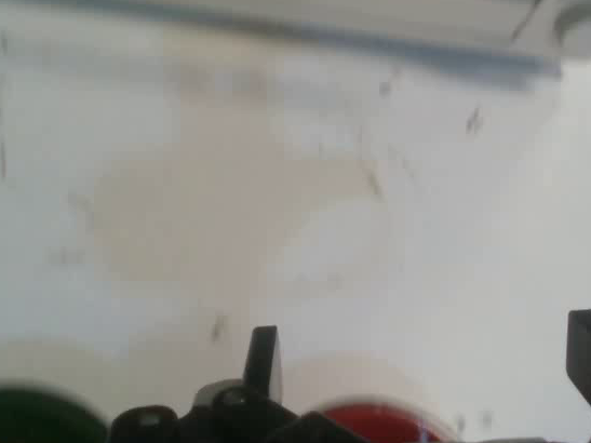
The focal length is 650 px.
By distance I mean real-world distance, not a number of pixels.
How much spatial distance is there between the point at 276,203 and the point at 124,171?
109mm

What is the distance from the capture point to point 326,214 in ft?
1.567

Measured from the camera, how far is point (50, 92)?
0.481m

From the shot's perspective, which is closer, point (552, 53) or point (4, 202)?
point (4, 202)

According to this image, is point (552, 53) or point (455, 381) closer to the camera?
point (455, 381)

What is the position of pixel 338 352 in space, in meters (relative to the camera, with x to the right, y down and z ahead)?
(0.029, 0.088, 0.436)

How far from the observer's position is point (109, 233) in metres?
0.444

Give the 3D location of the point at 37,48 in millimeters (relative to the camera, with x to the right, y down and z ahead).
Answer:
(-192, -129, 494)

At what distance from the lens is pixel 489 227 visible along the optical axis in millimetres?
496

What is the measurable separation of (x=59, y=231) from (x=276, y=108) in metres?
0.185

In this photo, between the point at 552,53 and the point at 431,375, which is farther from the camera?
the point at 552,53

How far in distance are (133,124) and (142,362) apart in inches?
6.92

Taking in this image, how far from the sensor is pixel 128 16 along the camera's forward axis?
51.4 centimetres

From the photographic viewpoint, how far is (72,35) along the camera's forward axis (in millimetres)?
502

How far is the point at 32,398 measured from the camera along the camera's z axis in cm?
39.0

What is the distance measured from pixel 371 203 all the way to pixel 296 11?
156mm

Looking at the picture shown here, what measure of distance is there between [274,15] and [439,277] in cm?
23.3

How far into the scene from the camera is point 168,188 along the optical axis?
0.465 meters

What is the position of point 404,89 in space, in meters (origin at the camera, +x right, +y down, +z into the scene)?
(0.090, -0.109, 0.539)

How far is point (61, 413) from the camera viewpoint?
0.389 meters

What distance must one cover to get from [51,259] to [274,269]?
0.481 feet
